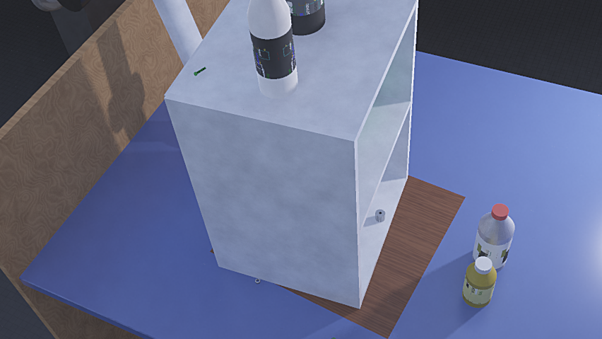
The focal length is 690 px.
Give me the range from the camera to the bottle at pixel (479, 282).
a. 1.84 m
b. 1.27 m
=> b
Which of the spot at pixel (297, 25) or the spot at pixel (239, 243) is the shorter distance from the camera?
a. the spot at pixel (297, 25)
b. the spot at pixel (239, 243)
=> a
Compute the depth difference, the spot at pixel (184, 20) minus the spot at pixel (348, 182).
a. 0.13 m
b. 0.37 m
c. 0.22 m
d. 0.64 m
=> b
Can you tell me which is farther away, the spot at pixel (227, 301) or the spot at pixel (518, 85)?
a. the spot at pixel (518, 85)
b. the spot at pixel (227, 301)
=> a
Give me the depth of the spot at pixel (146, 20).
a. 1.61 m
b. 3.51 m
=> a
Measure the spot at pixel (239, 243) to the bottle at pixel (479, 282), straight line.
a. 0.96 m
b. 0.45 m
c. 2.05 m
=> b
